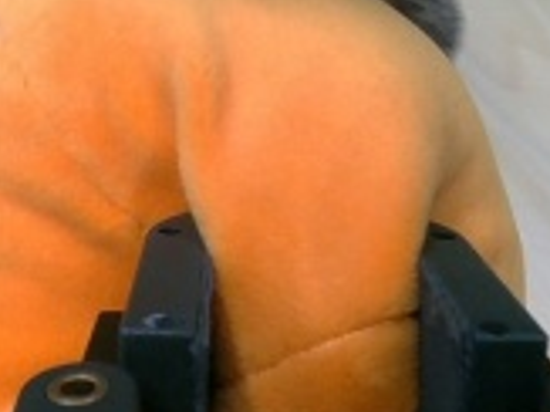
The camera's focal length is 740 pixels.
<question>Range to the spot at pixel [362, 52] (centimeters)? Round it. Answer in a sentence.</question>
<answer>I'd estimate 9 centimeters.</answer>
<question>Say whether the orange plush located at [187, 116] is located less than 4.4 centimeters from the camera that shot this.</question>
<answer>no</answer>
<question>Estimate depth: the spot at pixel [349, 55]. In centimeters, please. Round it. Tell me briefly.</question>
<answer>9 centimeters.</answer>
